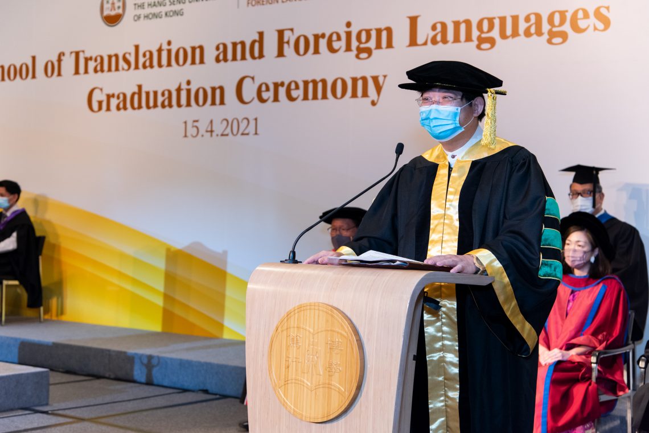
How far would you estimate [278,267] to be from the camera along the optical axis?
1.96 m

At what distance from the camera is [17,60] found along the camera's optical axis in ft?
24.8

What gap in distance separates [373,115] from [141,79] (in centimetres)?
225

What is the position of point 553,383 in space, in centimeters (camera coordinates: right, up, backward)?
(105, -76, -365)

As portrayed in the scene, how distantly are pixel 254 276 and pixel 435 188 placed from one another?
64 centimetres

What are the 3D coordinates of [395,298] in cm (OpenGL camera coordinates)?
(15, -17, -170)

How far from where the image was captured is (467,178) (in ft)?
7.39

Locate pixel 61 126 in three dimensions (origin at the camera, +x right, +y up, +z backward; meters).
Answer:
(-2.37, 0.82, -7.19)

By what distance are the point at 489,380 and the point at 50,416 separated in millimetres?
2986

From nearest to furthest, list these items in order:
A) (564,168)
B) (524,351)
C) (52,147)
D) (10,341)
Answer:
(524,351) < (564,168) < (10,341) < (52,147)

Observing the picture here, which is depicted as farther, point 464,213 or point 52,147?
point 52,147

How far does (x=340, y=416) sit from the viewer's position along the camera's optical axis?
69.1 inches

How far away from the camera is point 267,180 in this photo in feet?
19.8

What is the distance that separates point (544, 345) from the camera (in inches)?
156

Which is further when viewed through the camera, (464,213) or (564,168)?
(564,168)

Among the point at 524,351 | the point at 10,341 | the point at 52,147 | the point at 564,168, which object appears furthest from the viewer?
the point at 52,147

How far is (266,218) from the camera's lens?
19.7 ft

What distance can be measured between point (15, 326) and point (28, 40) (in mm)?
2698

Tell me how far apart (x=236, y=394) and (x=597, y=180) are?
8.41 feet

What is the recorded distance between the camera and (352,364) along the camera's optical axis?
5.74 ft

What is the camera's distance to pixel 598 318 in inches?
152

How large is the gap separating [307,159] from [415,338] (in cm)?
415
